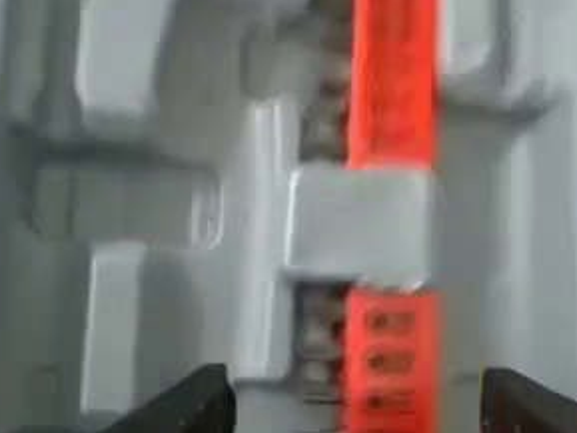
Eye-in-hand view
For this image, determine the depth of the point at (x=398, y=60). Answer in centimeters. 13.3 cm
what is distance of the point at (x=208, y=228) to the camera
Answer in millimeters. 130 mm
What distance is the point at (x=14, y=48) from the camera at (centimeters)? 12.4 cm
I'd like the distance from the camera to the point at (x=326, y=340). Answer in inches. 4.8 in
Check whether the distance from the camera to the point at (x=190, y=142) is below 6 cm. No
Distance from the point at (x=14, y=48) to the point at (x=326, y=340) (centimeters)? 8.0 cm
